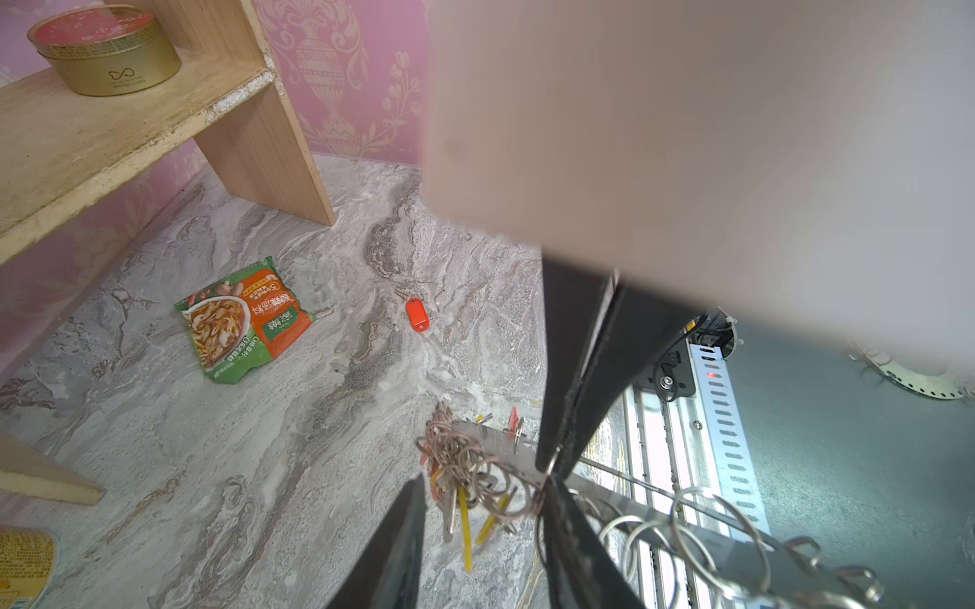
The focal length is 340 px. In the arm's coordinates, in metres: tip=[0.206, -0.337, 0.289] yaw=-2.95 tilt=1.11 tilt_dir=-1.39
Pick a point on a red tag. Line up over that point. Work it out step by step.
Red tag: at (414, 305)
Spot straight below the gripper: (472, 549)
Error right in the image ≈ -0.080 m
Error up in the image ≈ 0.254 m
Image right, in the arm's axes = (cos(yaw), sin(yaw)) = (cos(-2.95), sin(-2.95)) = (-0.982, -0.190)
Image up, in the arm's axes = (-sin(yaw), cos(yaw)) = (0.190, -0.982)
Move = error right × image right + error up × image up = -0.080 × (-0.982, -0.190) + 0.254 × (0.190, -0.982) = (0.127, -0.234) m
Goal = tip + move = (0.206, -0.337) + (0.127, -0.234) = (0.333, -0.571) m
Length of the move = √(0.127² + (-0.234)²) = 0.266 m
Lined up already (within 0.02 m)? 0.266 ≥ 0.02, so no
